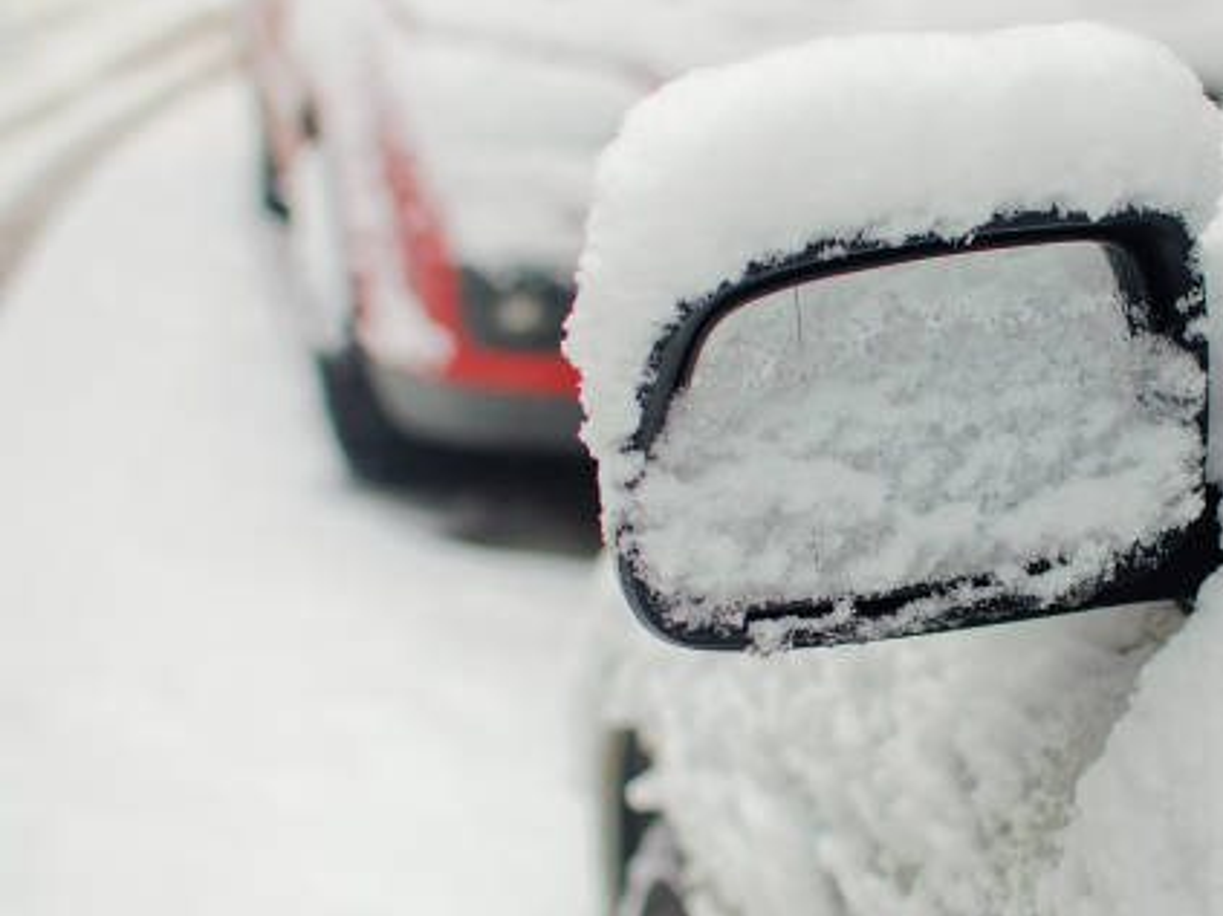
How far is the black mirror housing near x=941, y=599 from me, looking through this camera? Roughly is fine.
About 0.88m.
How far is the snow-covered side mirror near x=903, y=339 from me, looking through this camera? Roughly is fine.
About 0.89m.
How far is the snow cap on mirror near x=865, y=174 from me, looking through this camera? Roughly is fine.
About 0.82m.
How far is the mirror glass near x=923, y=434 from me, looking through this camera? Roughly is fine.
About 0.88m.
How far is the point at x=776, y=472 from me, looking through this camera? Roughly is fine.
About 0.87m.
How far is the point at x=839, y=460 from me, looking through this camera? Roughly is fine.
About 0.88m.
